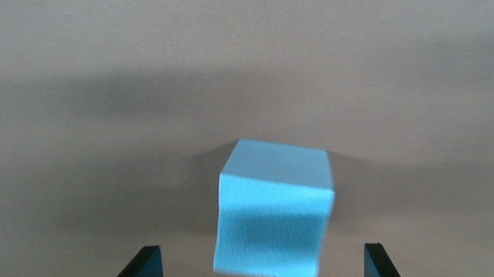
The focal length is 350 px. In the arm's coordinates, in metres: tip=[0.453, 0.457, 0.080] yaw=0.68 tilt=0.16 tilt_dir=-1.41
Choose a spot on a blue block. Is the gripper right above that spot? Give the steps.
Blue block: at (273, 214)
Going straight down, the gripper lands at: (266, 242)
Gap right in the image ≈ 0.005 m
Gap up in the image ≈ 0.015 m
Image right, in the arm's axes = (cos(yaw), sin(yaw)) = (cos(0.68), sin(0.68)) = (0.778, 0.629)
Image up, in the arm's axes = (-sin(yaw), cos(yaw)) = (-0.629, 0.778)
Move = gap right × image right + gap up × image up = 0.005 × (0.778, 0.629) + 0.015 × (-0.629, 0.778) = (-0.006, 0.015) m
Goal = tip + move = (0.453, 0.457) + (-0.006, 0.015) = (0.447, 0.472) m
Distance to move = √((-0.006)² + 0.015²) = 0.016 m
Lined up (within 0.02 m)? 0.016 < 0.02, so yes
